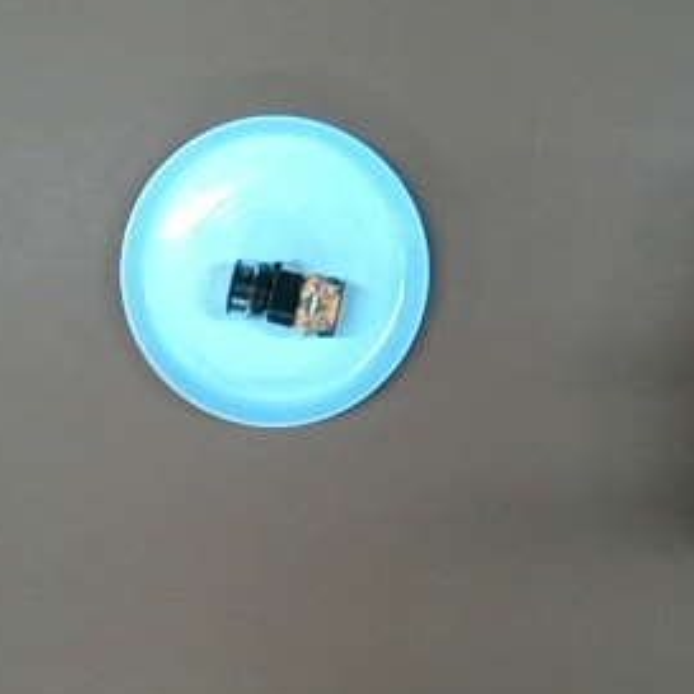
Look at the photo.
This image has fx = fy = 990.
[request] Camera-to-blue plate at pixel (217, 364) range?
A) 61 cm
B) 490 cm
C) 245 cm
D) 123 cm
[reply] A
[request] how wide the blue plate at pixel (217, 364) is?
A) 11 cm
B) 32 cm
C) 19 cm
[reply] C
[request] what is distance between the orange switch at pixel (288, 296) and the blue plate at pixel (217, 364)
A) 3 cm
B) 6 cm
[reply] B
